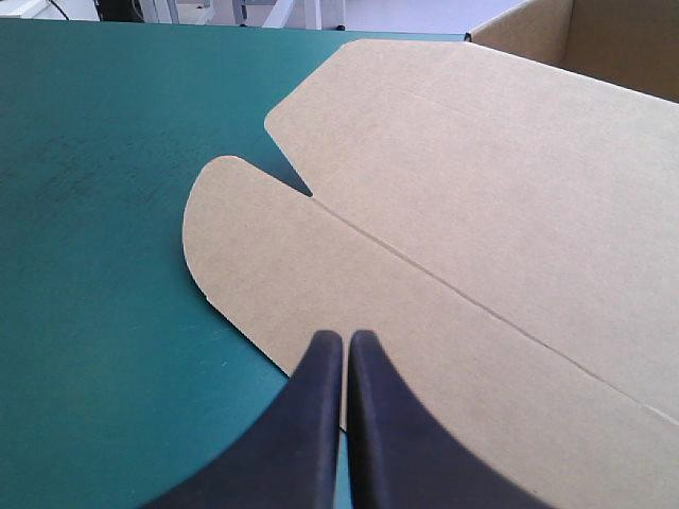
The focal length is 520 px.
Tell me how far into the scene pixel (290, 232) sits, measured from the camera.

36.0 cm

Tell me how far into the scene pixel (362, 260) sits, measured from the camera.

33.3 cm

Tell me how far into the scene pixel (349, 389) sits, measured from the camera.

10.3 cm

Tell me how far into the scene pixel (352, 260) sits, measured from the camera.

33.5 cm

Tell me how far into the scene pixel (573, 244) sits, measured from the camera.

30.1 cm

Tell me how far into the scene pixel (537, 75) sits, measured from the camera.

37.6 cm

